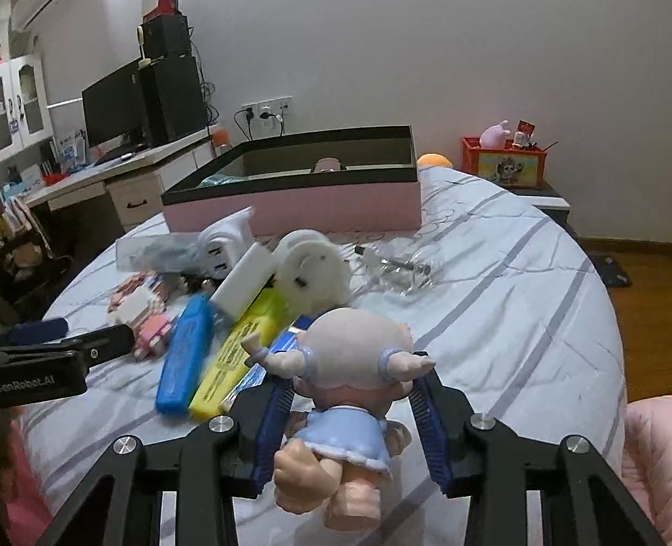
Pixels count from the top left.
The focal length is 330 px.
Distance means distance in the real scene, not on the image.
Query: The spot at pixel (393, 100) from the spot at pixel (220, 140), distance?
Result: 78.1cm
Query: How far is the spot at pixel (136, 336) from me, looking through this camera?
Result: 19.8cm
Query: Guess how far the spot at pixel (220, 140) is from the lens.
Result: 136.1cm
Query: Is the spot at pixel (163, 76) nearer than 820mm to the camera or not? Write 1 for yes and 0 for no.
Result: 0
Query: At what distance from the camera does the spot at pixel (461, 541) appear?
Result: 8.9cm
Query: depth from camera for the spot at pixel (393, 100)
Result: 126.8cm
